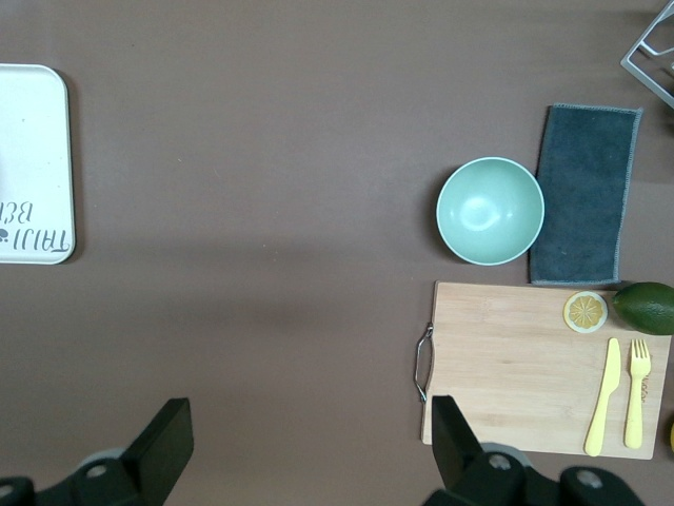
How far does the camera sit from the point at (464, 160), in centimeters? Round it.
Approx. 54 centimeters.

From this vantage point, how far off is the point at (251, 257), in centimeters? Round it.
Approx. 56 centimeters.

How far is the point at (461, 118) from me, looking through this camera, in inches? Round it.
Approx. 21 inches.

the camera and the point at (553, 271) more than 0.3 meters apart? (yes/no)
Yes.

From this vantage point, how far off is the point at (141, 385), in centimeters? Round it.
Approx. 59 centimeters.

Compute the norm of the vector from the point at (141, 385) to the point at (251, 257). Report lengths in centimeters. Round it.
Approx. 25 centimeters.

